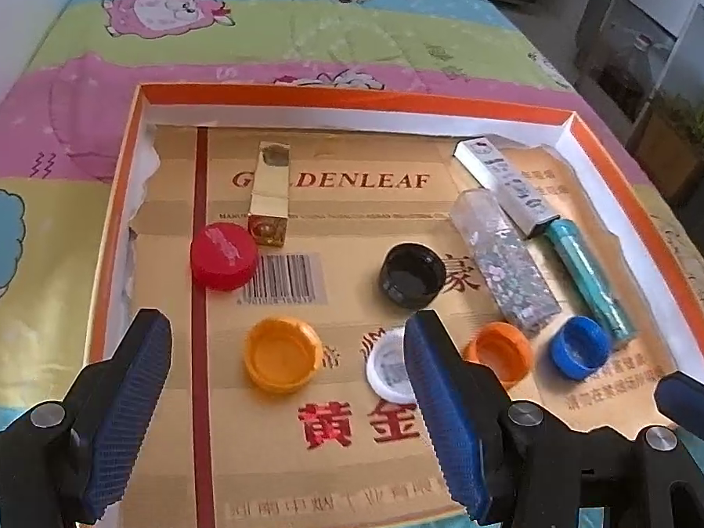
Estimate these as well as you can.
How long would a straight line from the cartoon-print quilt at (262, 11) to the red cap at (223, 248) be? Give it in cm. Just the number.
29.4
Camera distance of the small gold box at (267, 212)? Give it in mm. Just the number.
216
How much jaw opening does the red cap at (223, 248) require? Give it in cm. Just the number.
2.9
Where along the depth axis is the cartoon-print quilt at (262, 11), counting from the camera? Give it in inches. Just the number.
16.8
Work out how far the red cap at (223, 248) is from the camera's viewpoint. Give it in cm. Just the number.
20.6
